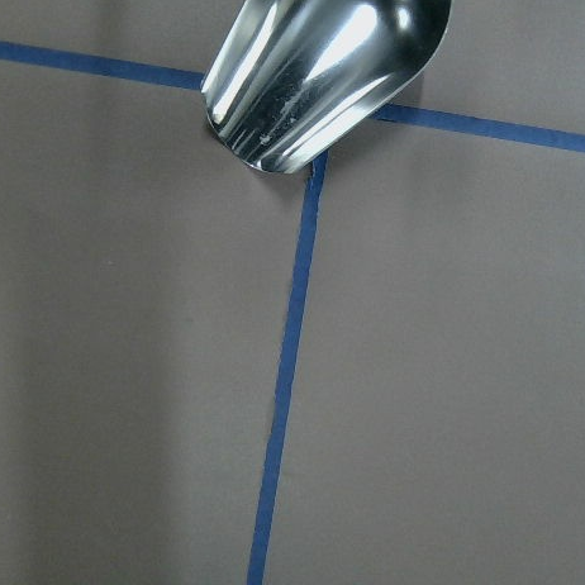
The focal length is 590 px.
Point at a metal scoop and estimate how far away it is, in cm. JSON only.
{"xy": [319, 50], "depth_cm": 31.5}
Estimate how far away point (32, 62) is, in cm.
33.1
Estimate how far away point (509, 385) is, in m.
0.363
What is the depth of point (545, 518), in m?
0.373
